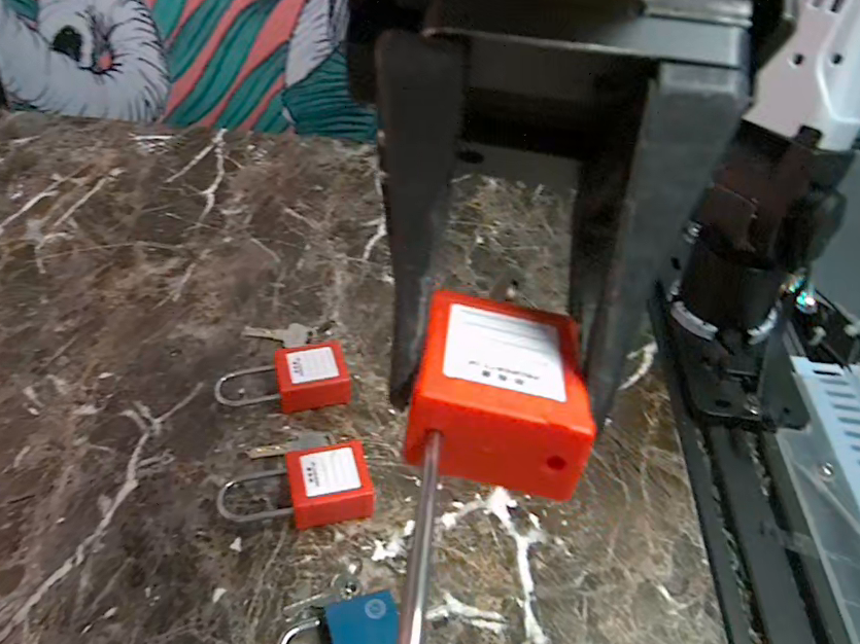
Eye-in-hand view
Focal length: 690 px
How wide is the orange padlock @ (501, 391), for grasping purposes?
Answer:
3.8 cm wide.
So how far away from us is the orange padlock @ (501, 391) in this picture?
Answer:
Somewhere near 15.0 cm.
